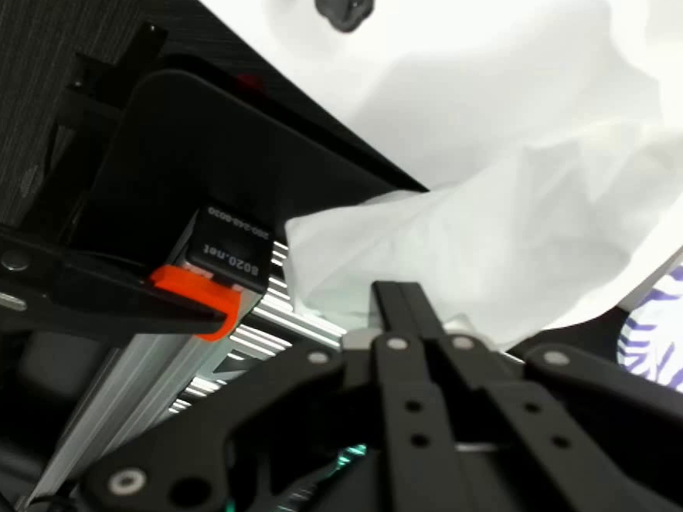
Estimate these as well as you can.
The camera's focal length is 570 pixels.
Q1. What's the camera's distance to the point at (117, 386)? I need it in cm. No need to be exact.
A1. It's about 29 cm away.

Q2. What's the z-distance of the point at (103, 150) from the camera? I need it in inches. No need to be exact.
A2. Close to 10 in.

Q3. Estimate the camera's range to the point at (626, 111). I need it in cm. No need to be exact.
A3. It's about 22 cm away.

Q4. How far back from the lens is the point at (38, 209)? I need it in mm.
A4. The camera is 228 mm from the point at (38, 209).

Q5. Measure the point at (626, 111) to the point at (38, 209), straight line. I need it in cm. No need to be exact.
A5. Approximately 24 cm.

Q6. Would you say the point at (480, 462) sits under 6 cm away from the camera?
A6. no

